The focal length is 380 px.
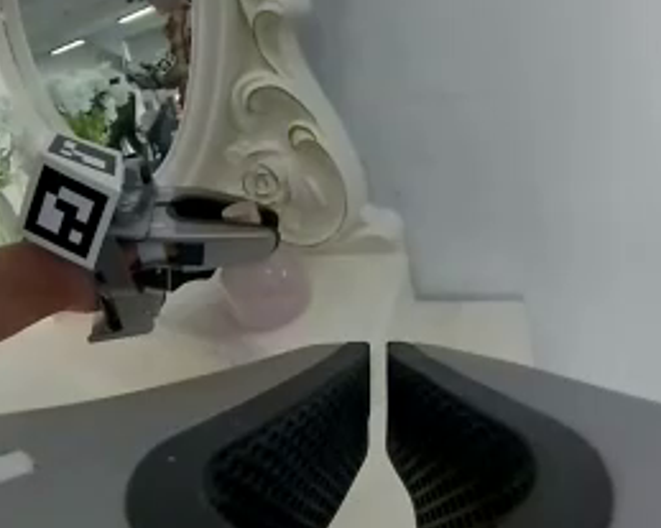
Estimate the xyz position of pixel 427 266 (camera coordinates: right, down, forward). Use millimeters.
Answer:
(102, 5, 408)

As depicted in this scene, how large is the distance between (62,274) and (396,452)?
0.883ft

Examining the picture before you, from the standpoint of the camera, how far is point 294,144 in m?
0.348

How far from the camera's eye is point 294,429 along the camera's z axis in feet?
0.282

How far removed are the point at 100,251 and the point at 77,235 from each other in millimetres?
19

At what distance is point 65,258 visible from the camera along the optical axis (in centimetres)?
26.6

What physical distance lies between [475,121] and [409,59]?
8.3 cm

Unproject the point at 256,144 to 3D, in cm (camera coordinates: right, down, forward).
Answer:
(-7.5, -11.4, 36.4)

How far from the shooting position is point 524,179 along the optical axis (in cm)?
33.3

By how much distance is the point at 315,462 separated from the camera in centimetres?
9.3

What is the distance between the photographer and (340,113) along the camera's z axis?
344mm

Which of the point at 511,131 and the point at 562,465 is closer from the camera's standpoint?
the point at 562,465

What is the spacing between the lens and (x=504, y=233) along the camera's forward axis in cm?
36.9

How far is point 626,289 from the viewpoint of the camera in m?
0.367

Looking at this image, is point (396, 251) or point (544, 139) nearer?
point (544, 139)

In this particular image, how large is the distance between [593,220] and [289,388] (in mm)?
369

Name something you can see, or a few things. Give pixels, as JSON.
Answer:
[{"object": "white table", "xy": [75, 368]}]

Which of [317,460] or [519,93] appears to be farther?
[519,93]
